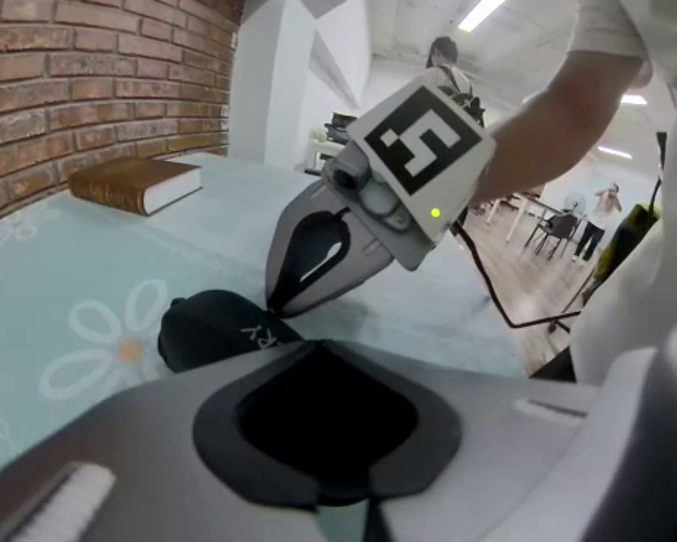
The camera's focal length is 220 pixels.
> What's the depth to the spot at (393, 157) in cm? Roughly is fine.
About 12 cm.
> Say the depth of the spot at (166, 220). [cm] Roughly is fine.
About 27 cm.
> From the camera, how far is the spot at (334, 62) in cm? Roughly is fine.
About 146 cm.
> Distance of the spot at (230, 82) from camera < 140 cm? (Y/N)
Y.
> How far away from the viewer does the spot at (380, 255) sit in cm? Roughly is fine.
About 16 cm.
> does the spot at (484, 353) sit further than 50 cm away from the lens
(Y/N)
N.
